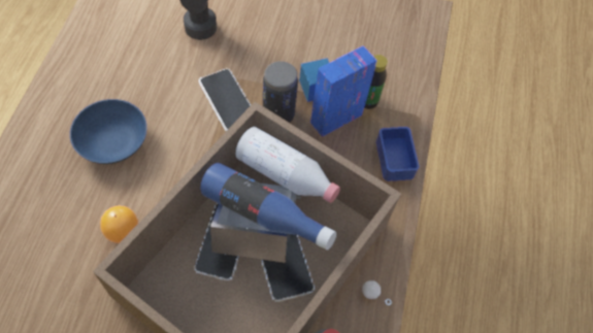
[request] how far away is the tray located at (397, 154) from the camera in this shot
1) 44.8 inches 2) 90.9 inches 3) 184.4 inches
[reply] 1
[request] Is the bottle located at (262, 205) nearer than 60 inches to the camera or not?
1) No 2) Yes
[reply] 2
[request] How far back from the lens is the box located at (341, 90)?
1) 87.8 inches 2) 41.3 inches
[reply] 2
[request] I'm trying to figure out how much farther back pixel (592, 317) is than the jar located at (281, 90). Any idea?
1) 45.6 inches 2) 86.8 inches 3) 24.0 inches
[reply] 3
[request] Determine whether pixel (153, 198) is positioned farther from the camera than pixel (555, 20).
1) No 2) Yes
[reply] 1
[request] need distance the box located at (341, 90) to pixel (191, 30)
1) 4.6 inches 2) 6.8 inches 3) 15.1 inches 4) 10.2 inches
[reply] 3
